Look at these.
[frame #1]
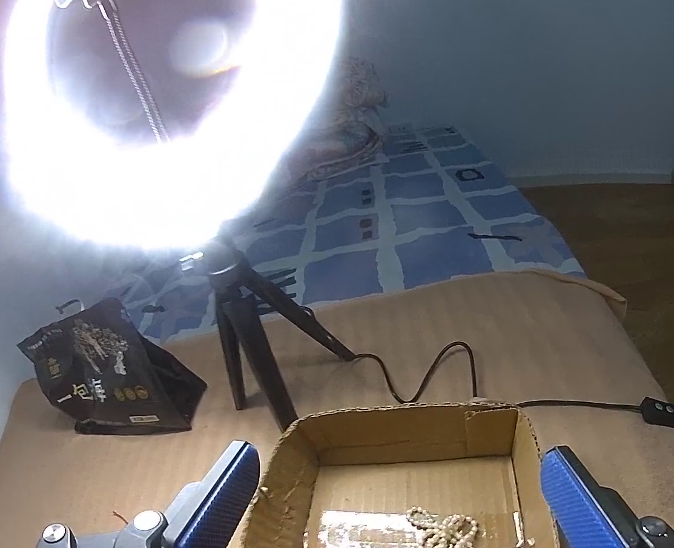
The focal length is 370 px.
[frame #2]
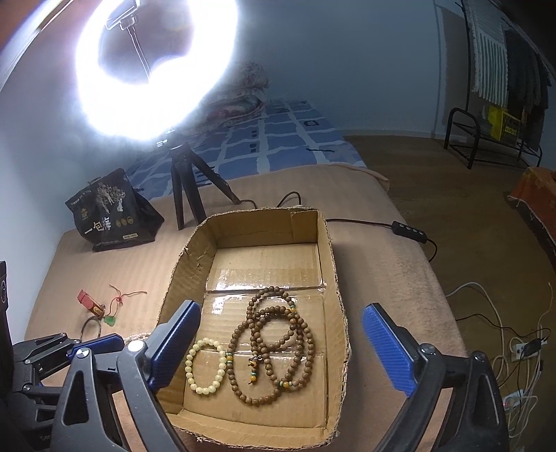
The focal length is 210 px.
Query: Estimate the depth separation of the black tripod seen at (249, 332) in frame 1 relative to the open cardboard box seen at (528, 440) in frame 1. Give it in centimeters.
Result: 7.7 centimeters
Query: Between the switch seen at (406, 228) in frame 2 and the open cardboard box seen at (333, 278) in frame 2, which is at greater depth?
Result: the switch
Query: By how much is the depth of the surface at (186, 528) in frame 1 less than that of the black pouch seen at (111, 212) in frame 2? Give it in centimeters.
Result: 27.4 centimeters
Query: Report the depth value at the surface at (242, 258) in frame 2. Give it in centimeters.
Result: 30.6 centimeters
